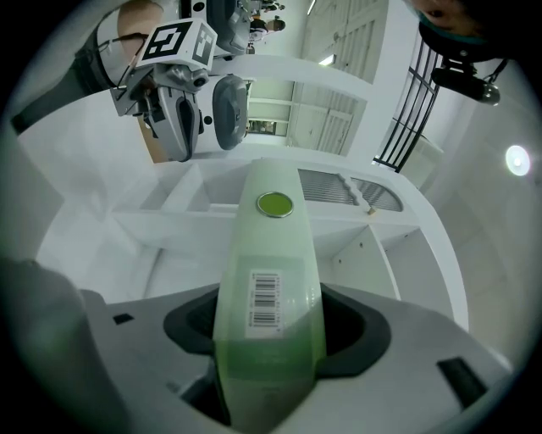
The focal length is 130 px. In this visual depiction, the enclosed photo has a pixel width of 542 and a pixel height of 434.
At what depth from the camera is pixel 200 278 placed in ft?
1.310

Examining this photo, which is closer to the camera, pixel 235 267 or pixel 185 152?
pixel 235 267

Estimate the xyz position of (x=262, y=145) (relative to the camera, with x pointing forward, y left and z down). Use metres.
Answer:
(1.360, 0.123, -0.841)

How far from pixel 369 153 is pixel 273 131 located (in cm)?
472.5

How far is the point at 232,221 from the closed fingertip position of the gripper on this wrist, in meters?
0.215

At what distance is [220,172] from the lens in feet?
1.588

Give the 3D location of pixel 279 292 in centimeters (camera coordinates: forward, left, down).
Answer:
(7.0, -0.3, 4.5)

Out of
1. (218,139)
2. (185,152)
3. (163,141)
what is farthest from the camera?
(218,139)

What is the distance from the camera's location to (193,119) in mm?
132

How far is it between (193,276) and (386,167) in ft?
9.355

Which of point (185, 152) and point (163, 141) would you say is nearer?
point (163, 141)

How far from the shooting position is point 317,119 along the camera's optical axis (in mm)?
2545

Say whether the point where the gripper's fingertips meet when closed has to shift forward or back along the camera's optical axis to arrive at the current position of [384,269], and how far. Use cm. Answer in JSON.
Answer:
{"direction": "forward", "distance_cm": 13.1}

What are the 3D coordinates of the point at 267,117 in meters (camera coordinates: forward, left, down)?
(4.372, 0.257, -4.054)

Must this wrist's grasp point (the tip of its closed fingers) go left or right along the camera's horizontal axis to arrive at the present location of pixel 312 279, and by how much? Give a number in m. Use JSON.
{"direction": "right", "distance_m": 0.033}

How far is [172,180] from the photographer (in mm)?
474

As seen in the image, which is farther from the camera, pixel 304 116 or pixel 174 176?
pixel 304 116

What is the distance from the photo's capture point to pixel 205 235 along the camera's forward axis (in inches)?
13.45

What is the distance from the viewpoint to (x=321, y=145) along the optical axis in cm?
252.2

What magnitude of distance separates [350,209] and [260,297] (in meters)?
0.341

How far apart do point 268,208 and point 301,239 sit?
0.037 meters

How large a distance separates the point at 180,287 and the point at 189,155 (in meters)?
0.454

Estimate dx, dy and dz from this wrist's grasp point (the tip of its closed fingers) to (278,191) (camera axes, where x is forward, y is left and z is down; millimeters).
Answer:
(13, -11, -79)

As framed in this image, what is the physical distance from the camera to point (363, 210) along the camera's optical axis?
12.83 inches

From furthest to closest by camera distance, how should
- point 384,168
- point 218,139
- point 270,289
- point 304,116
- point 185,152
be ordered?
point 304,116
point 384,168
point 218,139
point 185,152
point 270,289

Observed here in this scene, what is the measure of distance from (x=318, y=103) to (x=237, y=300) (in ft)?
12.114

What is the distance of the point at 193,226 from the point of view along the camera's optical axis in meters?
0.311
